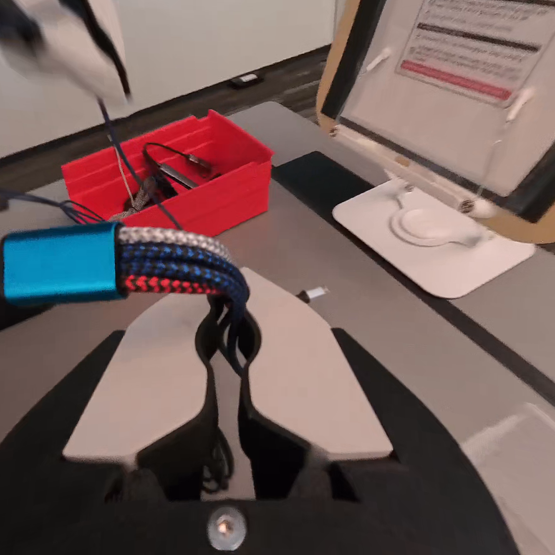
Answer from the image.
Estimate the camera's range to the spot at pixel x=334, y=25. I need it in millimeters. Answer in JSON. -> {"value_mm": 3245}
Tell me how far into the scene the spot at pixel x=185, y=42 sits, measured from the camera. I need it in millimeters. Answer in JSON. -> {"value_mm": 2612}
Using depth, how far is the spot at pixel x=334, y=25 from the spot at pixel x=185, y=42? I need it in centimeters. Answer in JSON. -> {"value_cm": 143.0}
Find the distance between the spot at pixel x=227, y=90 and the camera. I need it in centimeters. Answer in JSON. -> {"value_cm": 293.2}
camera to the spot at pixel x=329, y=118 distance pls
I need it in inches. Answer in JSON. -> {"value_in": 18.4}
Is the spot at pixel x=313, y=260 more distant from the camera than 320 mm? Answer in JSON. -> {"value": true}
